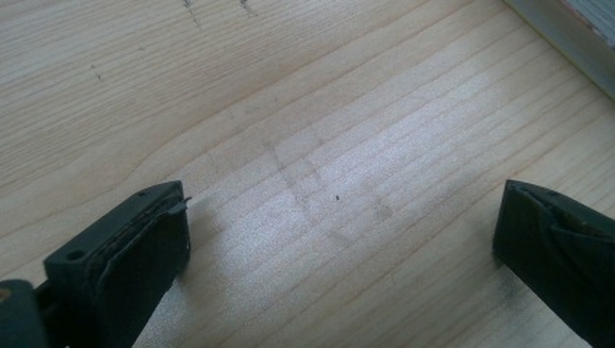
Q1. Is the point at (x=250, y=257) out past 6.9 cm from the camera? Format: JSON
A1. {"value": true}

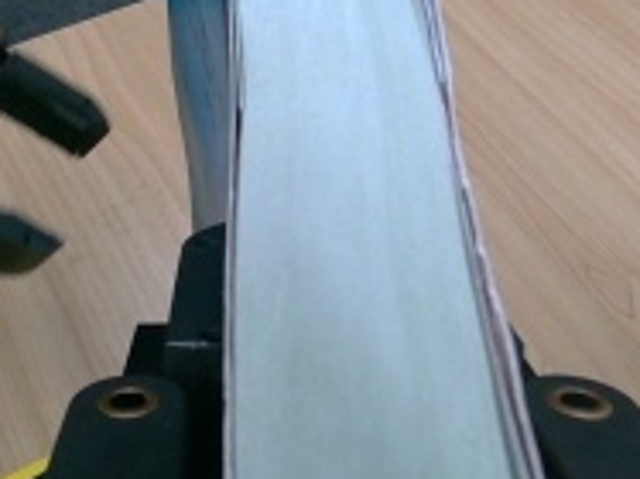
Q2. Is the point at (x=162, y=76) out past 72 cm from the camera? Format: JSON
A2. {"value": false}

